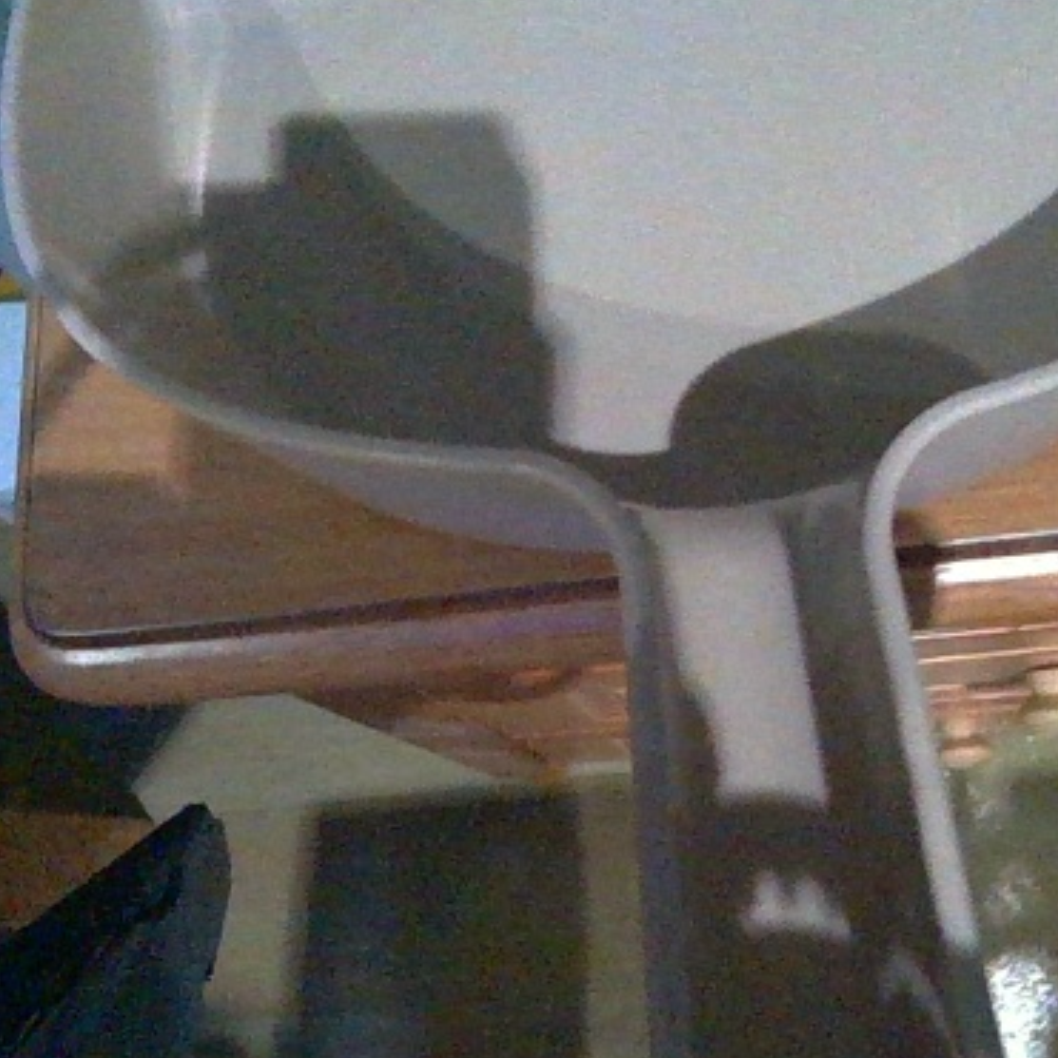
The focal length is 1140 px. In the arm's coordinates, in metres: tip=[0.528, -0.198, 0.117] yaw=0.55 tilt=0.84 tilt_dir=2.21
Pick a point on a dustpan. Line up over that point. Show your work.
Dustpan: pixel (665, 146)
Where the gripper would land: (676, 870)
Error right in the picture ≈ 0.000 m
Error up in the picture ≈ 0.143 m
Picture right, in the arm's axes = (cos(yaw), sin(yaw)) = (cos(0.55), sin(0.55)) = (0.853, 0.523)
Picture up, in the arm's axes = (-sin(yaw), cos(yaw)) = (-0.523, 0.853)
Move = error right · picture right + error up · picture up = 0.000 · (0.853, 0.523) + 0.143 · (-0.523, 0.853) = (-0.075, 0.122) m
New position = tip + move = (0.528, -0.198) + (-0.075, 0.122) = (0.453, -0.076) m
Length of the move = √((-0.075)² + 0.122²) = 0.143 m
Lined up already (within 0.02 m)? 0.143 ≥ 0.02, so no
